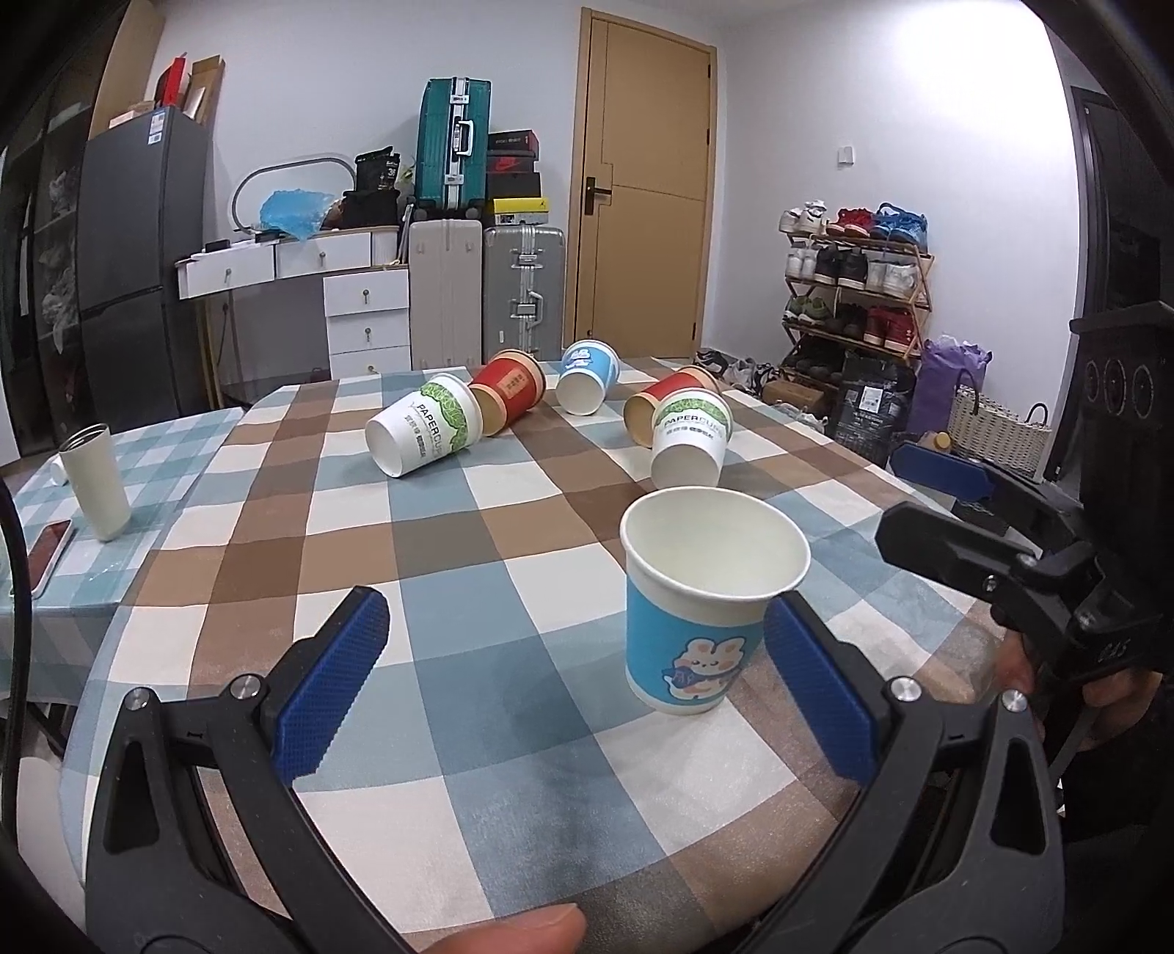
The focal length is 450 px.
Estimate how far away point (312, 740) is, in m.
0.065
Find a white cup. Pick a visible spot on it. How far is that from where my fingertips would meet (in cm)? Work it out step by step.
Where the fingertips would meet: at (575, 578), depth ~ 13.1 cm
White cup: at (690, 422), depth ~ 34.4 cm
Ahead = object depth - fingertip depth = 34.4 - 13.1 = 21.3 cm
Right of the fingertips ~ 9.0 cm
Down from the fingertips ~ -6.5 cm
Distance = sqrt(ahead**2 + right**2 + down**2) = sqrt(21.3**2 + 9.0**2 + (-6.5)**2) = 24.0 cm
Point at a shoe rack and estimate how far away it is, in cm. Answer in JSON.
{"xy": [919, 303], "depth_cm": 134.8}
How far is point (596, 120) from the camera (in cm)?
198.4
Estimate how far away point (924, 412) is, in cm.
126.5
